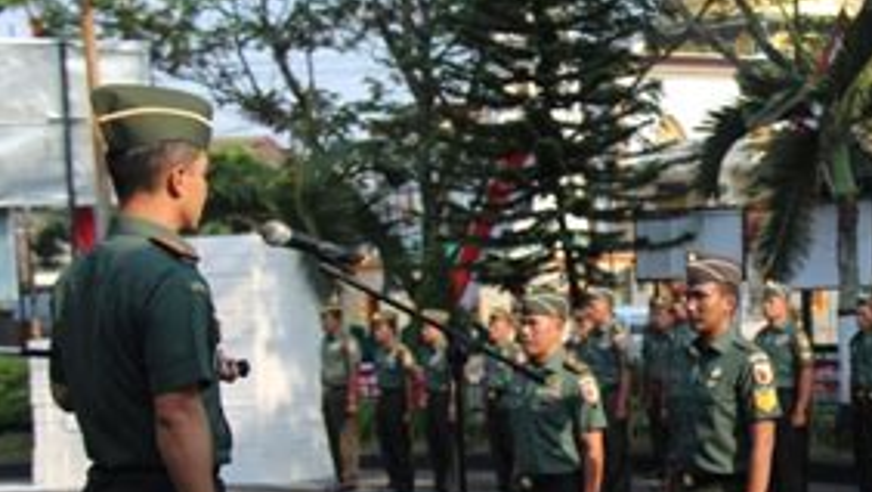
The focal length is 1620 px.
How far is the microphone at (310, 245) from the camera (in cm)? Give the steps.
Edge pixels: (259, 228), (361, 262)
Real size parallel to the image plane ≈ 28.6 cm
Size in the image = sqrt((361 - 259)^2 + (262 - 228)^2) = 108 px
Distance from the camera = focal length * real size / size in the image = 1620 * 28.6 / 108 = 429.0 cm
